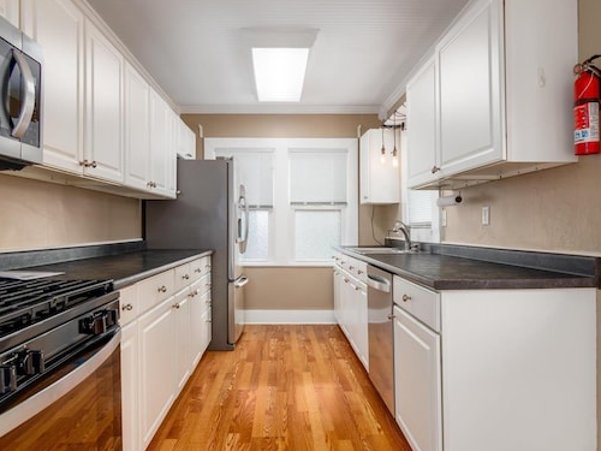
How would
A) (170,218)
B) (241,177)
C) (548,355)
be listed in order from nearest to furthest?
(548,355)
(170,218)
(241,177)

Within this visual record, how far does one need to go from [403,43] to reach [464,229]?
152 cm

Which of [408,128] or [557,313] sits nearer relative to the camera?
[557,313]

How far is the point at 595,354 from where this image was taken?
152 cm

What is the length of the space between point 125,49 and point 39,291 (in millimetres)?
2331

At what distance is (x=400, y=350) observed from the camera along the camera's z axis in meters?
1.88

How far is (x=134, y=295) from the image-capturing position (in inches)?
61.6

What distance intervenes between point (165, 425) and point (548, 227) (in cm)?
227

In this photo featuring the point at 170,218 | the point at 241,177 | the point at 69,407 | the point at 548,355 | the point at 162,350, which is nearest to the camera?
the point at 69,407

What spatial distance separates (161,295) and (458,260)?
71.1 inches

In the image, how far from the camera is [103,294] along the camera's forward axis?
130 centimetres

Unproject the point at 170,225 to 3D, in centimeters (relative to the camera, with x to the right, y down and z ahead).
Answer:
(-123, 0, 333)

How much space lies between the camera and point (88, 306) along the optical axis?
1.14 meters

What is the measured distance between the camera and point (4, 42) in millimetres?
1156

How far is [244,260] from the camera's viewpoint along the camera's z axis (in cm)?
431

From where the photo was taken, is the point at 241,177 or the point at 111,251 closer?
the point at 111,251

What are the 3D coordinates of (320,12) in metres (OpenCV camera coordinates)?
(0.13, -1.44, 2.47)

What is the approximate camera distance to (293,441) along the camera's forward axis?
1.93 meters

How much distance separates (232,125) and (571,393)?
3780mm

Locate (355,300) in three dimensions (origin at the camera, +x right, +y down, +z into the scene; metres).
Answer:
(0.44, 0.61, 3.04)

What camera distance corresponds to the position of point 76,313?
3.50ft

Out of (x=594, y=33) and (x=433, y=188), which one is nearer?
(x=594, y=33)

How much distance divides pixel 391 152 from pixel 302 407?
2.76m
